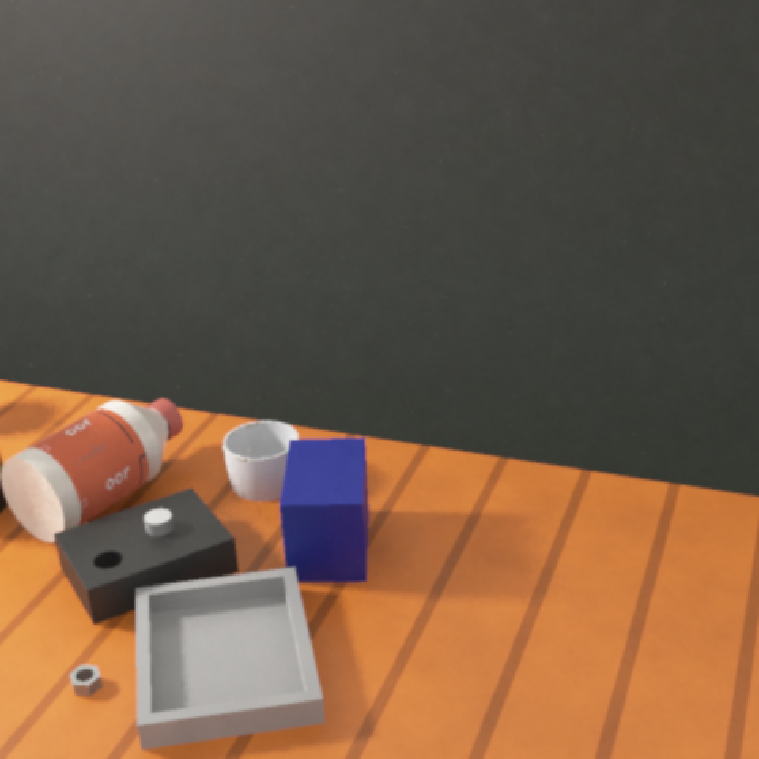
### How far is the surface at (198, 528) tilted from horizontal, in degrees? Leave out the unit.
0

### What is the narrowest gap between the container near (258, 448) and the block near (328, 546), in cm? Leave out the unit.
1.9

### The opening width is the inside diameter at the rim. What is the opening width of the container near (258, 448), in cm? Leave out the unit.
5.1

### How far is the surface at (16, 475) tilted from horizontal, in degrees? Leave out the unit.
90

